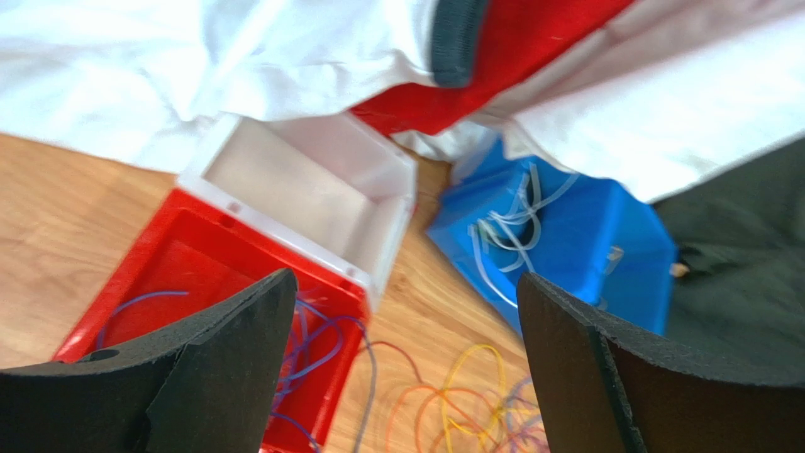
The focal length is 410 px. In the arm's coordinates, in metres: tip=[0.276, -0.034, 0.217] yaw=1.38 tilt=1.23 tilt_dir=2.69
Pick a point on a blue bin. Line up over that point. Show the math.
Blue bin: pixel (596, 222)
Going straight down, the gripper lands at: (245, 311)
Gap right in the picture ≈ 0.350 m
Gap up in the picture ≈ 0.112 m
Picture right, in the arm's axes = (cos(yaw), sin(yaw)) = (cos(1.38), sin(1.38)) = (0.190, 0.982)
Picture up, in the arm's axes = (-sin(yaw), cos(yaw)) = (-0.982, 0.190)
Move = gap right × picture right + gap up × picture up = 0.350 × (0.190, 0.982) + 0.112 × (-0.982, 0.190) = (-0.043, 0.365) m
New position = tip + move = (0.276, -0.034) + (-0.043, 0.365) = (0.233, 0.331) m
Length of the move = √((-0.043)² + 0.365²) = 0.368 m
Lined up before moving (within 0.02 m)? 0.368 ≥ 0.02, so no
